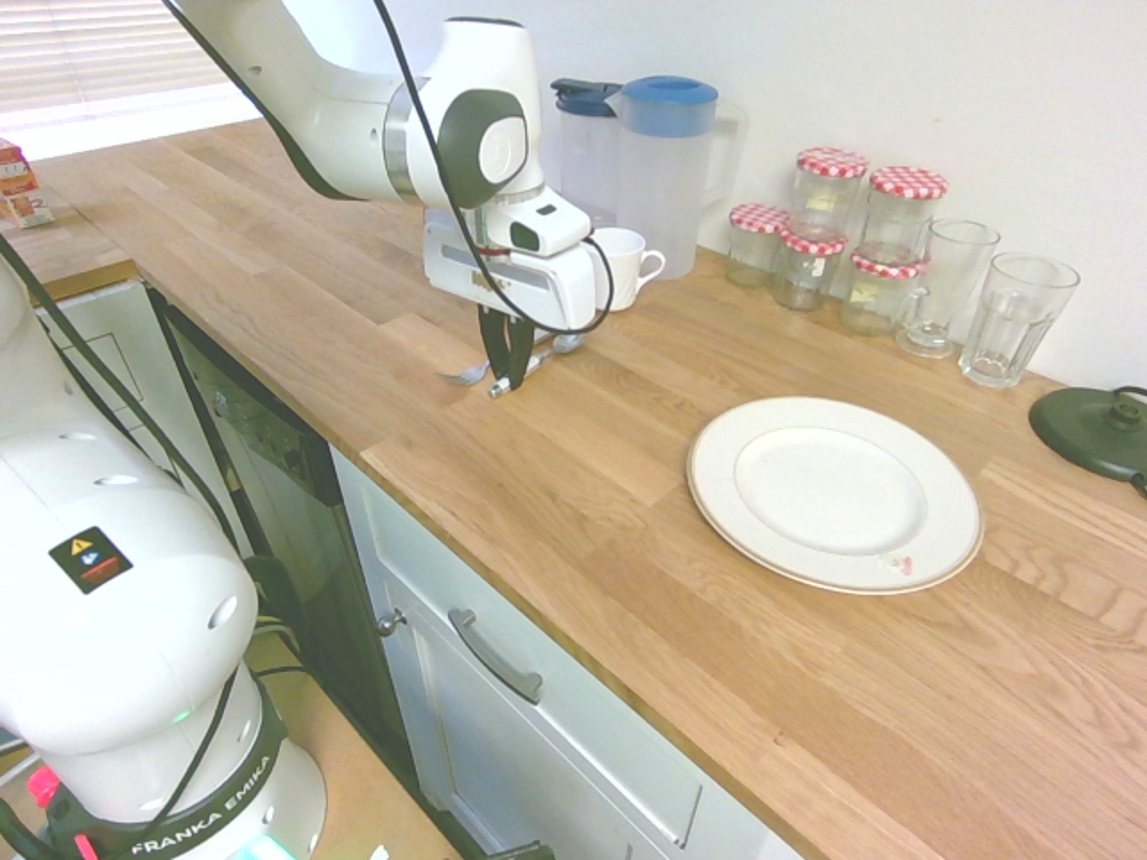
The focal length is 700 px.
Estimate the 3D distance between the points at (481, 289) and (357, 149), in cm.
20.4
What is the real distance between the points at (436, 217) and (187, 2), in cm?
32.2
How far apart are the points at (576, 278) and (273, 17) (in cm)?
29.4
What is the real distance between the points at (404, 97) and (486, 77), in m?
0.07
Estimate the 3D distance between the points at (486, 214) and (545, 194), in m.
0.06
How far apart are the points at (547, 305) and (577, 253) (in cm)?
5.6
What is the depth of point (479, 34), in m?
0.54
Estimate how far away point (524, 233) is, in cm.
61.0
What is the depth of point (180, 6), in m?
0.41
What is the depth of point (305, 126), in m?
0.52
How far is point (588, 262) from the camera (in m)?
0.64
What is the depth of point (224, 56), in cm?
45.0
